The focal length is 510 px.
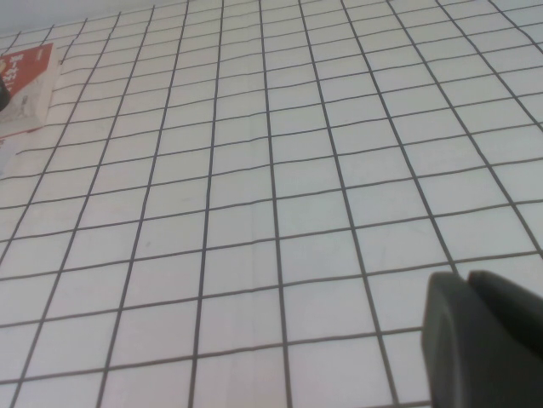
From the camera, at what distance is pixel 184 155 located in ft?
1.366

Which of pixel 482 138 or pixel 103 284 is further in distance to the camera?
pixel 482 138

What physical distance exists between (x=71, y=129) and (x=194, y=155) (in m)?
0.142

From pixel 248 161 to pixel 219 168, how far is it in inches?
0.93

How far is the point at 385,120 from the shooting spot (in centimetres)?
40.4

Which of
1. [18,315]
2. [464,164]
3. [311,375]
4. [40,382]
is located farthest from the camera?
[464,164]

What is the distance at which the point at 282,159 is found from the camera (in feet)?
1.278

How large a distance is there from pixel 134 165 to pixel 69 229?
0.252 feet

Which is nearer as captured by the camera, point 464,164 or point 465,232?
point 465,232

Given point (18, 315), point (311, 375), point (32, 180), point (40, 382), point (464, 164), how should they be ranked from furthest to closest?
point (32, 180) → point (464, 164) → point (18, 315) → point (40, 382) → point (311, 375)

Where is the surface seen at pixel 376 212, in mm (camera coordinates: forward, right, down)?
(328, 67, 5)

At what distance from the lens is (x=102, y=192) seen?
0.397 metres

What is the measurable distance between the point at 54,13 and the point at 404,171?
0.572 meters

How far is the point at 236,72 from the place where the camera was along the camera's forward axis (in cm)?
51.0

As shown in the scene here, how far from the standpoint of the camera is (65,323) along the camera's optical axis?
11.94 inches

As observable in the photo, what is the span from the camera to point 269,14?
1.977 ft

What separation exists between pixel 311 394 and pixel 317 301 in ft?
0.180

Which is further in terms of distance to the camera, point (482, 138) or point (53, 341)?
point (482, 138)

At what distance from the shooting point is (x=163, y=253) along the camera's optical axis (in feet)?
1.097

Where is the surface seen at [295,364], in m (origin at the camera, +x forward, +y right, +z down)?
(0.254, 0.012, 0.080)

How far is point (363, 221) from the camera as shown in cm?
32.3

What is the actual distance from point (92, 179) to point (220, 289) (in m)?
0.173

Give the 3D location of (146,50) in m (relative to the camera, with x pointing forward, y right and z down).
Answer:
(0.587, -0.141, -0.174)
